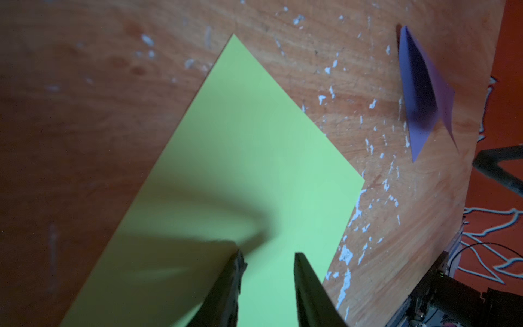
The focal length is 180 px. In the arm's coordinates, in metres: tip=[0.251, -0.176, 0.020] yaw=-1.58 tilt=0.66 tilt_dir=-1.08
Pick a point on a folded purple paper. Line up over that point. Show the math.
Folded purple paper: pixel (418, 93)
Spot straight below the gripper: (255, 253)
Offset right in the picture ≈ 0.205 m
Offset up in the picture ≈ 0.098 m
Picture right, in the arm's axes = (cos(yaw), sin(yaw)) = (cos(-1.58), sin(-1.58)) = (-0.009, -1.000)
Picture up, in the arm's axes = (-sin(yaw), cos(yaw)) = (1.000, -0.009)
Move = offset right × picture right + offset up × picture up = 0.205 × (-0.009, -1.000) + 0.098 × (1.000, -0.009) = (0.096, -0.206) m
Target = tip + move = (0.251, -0.176) + (0.096, -0.206) = (0.347, -0.382) m
Distance to move = √(0.096² + (-0.206)²) = 0.227 m
Already lined up (within 0.02 m)? 0.227 ≥ 0.02, so no
